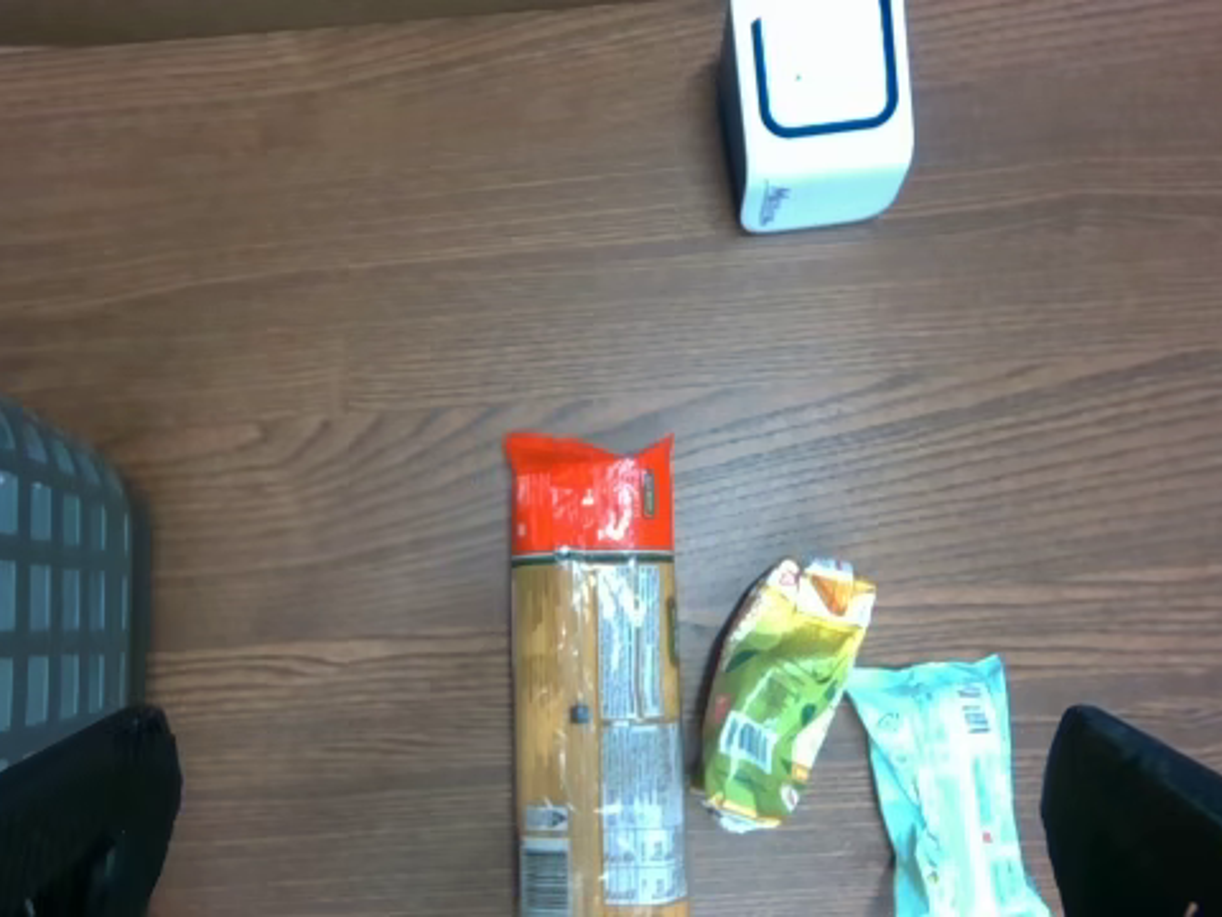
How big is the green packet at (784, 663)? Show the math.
True span ≈ 13.3 cm
Opposite edges: (723, 823), (823, 561)
Span in pixels = √((823 − 723)² + (823 − 561)²) = 280 px
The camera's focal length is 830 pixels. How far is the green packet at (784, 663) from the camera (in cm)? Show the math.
Distance from the camera = focal length × true span / span in pixels = 830 × 13.3 / 280 = 39.4 cm
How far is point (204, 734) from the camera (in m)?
0.436
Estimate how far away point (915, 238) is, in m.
0.484
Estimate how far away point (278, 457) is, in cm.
46.5
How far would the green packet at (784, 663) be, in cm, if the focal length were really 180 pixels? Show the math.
Distance from the camera = focal length × true span / span in pixels = 180 × 13.3 / 280 = 8.6 cm
